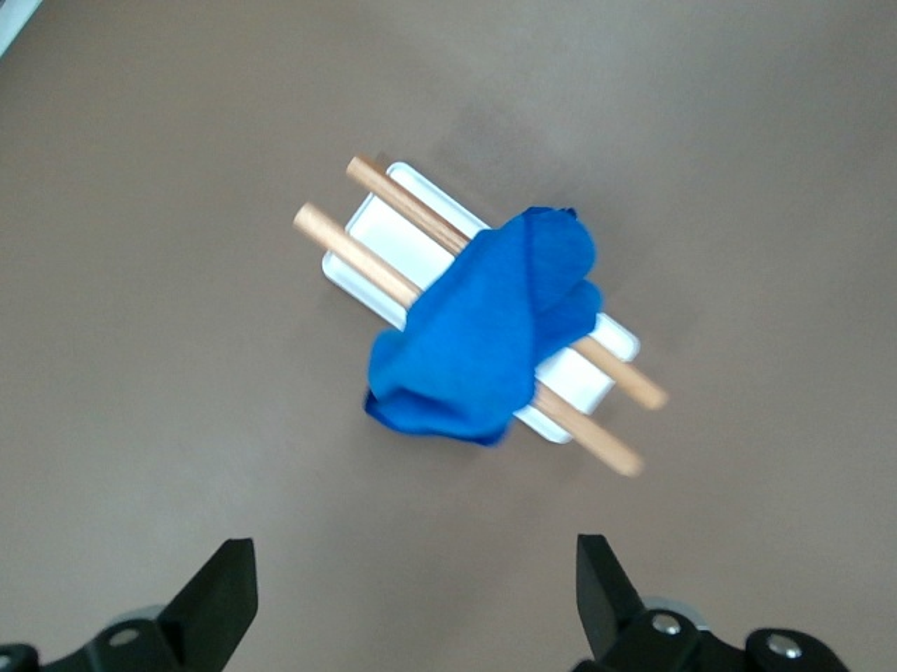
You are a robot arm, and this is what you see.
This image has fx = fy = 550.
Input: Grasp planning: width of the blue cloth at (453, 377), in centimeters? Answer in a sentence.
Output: The real width of the blue cloth at (453, 377) is roughly 7.1 cm.
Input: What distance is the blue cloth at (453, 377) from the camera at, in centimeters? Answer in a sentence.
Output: The depth of the blue cloth at (453, 377) is 29.8 cm.
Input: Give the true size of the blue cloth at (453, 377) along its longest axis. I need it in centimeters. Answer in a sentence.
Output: The physical length of the blue cloth at (453, 377) comes to roughly 18.5 cm.
